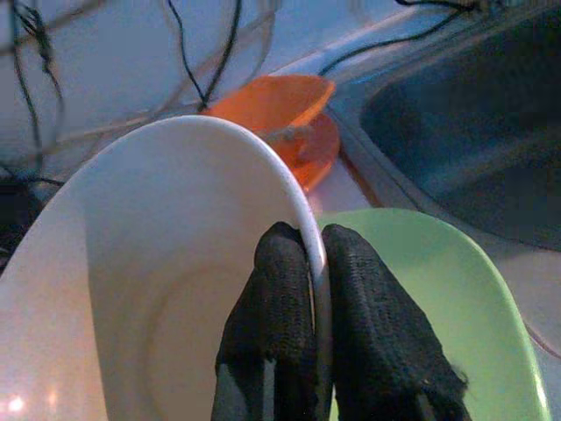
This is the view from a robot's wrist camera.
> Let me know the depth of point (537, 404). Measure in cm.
Approx. 12.4 centimetres.
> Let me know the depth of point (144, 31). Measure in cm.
Approx. 42.2 centimetres.
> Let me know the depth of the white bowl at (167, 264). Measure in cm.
Approx. 16.8 centimetres.
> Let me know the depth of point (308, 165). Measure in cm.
Approx. 31.4 centimetres.
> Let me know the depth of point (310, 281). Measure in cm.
Approx. 7.5 centimetres.
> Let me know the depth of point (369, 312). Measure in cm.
Approx. 6.2 centimetres.
